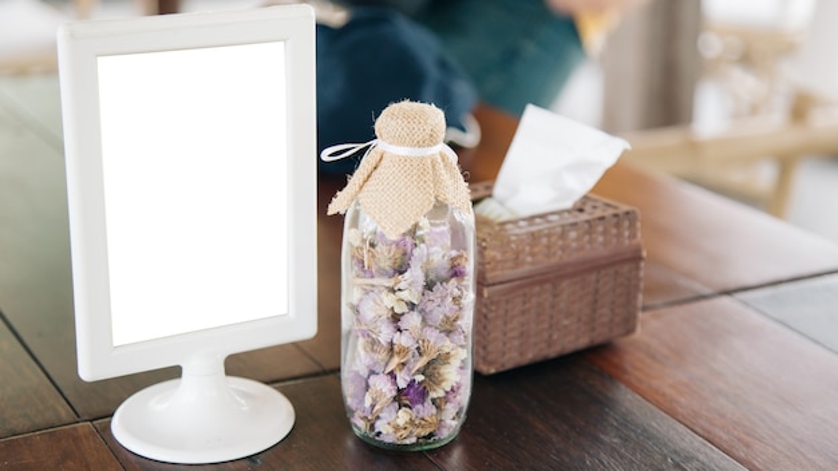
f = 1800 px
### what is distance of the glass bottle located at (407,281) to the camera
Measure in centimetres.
Around 106.2 cm

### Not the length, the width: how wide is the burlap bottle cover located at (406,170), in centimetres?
Around 7.5 cm

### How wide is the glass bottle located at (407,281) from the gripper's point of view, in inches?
Around 3.1 in

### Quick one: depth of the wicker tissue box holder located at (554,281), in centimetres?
Around 120.3 cm

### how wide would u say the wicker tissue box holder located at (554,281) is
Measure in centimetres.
Around 13.0 cm

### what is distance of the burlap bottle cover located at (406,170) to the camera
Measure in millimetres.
Around 1059 mm

